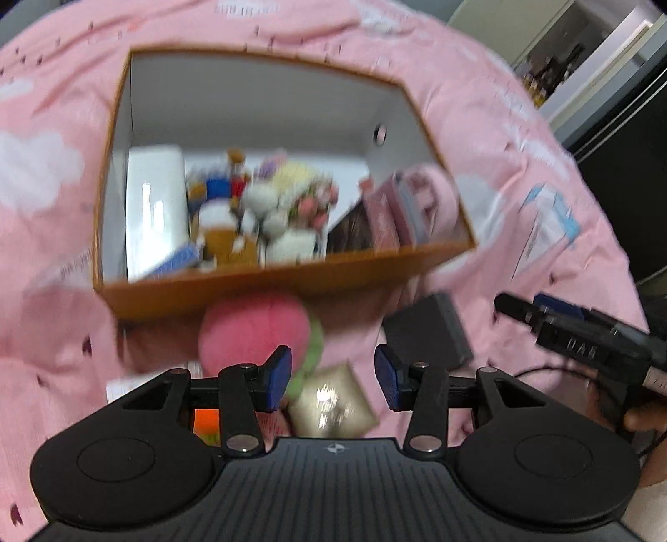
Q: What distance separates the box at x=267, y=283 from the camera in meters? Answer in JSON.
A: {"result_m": 0.197}
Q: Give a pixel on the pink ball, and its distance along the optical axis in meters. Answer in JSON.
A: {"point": [249, 333], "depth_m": 0.188}
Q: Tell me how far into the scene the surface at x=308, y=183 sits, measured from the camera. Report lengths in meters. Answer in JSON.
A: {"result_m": 0.243}
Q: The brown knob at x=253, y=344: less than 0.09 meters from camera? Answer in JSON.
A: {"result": null}
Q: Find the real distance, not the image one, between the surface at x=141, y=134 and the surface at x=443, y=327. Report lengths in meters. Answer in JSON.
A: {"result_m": 0.374}
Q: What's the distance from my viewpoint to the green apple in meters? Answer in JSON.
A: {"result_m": null}
